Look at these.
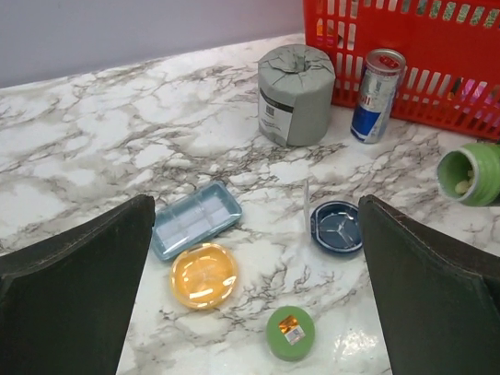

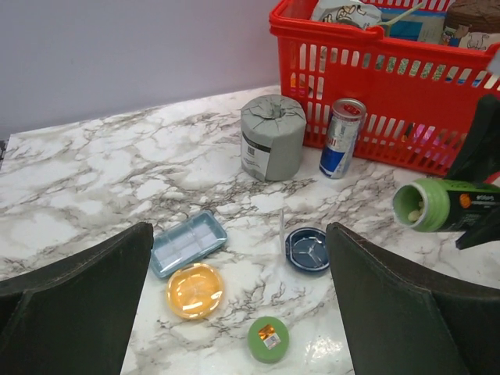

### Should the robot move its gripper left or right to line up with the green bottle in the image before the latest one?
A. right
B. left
A

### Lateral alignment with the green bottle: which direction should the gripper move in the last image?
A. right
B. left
A

